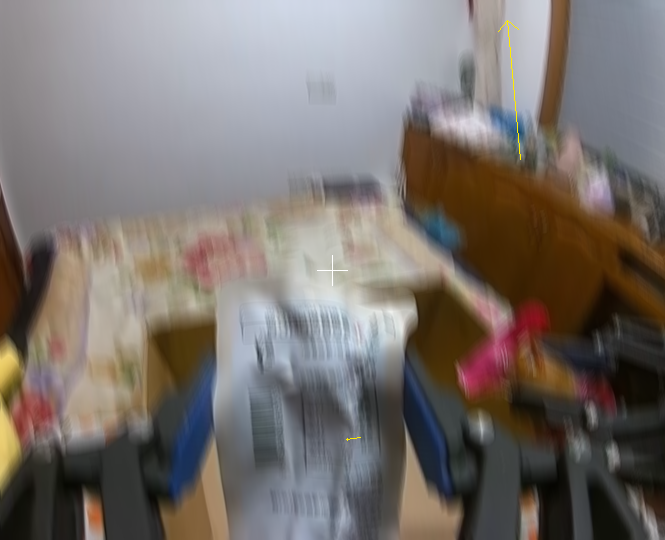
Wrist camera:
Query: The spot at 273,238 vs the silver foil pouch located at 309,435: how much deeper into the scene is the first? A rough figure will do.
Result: about 1.1 m
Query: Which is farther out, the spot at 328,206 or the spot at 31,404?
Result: the spot at 328,206
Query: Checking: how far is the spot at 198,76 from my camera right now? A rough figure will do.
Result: about 1.5 m
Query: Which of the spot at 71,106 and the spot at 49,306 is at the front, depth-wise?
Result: the spot at 49,306
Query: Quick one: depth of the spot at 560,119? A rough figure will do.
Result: about 1.5 m
